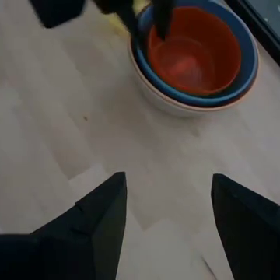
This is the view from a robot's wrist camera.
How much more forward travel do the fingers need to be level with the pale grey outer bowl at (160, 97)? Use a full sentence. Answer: Along the tool axis, the pale grey outer bowl at (160, 97) sits beyond the tool tip by 19.4 cm.
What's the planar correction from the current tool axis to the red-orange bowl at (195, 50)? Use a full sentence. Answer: To face the red-orange bowl at (195, 50) head-on, the hand should translate 6.6 cm right and 5.0 cm up.
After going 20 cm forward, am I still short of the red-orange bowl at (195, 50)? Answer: Yes.
